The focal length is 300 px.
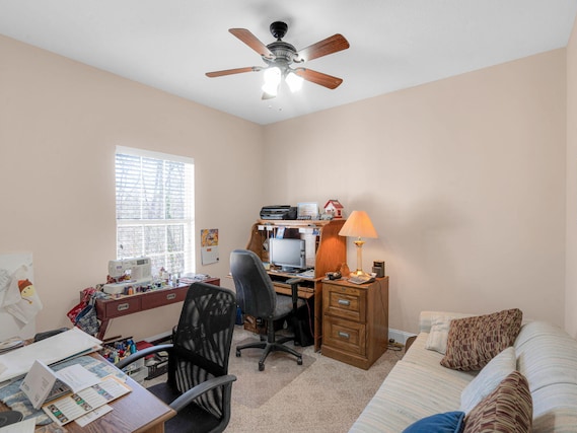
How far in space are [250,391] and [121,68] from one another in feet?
9.87

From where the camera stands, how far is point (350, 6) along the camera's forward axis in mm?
1937

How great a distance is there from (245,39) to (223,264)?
2732mm

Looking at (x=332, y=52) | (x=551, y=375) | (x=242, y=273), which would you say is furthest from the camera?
(x=242, y=273)

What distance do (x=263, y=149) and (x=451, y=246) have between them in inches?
108

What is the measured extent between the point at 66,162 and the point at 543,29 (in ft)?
12.5

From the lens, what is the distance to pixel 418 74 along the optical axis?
2898 millimetres

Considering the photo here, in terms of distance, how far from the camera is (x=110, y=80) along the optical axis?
9.07ft

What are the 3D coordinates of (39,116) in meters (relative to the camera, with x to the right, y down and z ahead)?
(-2.00, -0.80, 2.34)

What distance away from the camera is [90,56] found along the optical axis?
2.47 metres

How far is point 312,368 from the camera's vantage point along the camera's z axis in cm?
275

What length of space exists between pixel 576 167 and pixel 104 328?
12.0ft

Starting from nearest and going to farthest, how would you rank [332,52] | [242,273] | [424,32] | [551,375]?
[551,375] → [332,52] → [424,32] → [242,273]

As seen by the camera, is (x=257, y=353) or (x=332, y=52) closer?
(x=332, y=52)

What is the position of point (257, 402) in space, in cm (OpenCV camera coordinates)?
(-24, 138, 225)

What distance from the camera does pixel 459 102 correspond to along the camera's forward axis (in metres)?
2.92

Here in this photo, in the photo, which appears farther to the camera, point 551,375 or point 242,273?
point 242,273

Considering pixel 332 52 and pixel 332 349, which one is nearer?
pixel 332 52

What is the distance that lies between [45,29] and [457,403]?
3510mm

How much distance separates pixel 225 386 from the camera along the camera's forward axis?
4.46 ft

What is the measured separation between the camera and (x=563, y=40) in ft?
7.76

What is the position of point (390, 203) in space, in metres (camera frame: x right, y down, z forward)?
(1.10, -0.14, 3.32)

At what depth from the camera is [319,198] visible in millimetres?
3829
